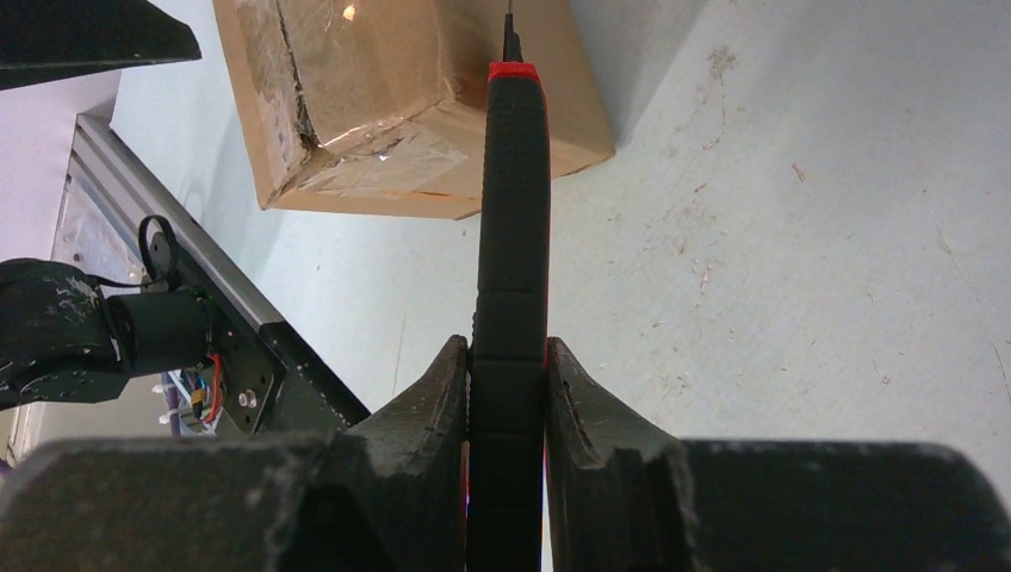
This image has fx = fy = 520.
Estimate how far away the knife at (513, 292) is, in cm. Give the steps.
True span ~ 1.5 cm
Edge pixels: (478, 292), (548, 293)
Span in the image = sqrt((548 - 478)**2 + (293 - 292)**2) = 70 px
Distance from the camera = focal length * true span / span in the image = 520 * 1.5 / 70 = 11.1 cm
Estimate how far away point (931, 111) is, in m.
0.178
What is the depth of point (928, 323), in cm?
18.2
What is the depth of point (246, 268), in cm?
39.6
